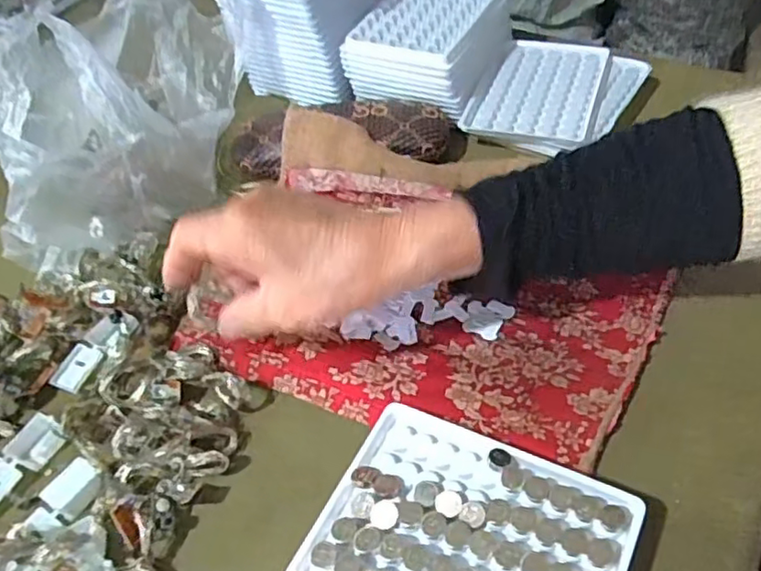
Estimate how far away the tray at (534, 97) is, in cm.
50.0
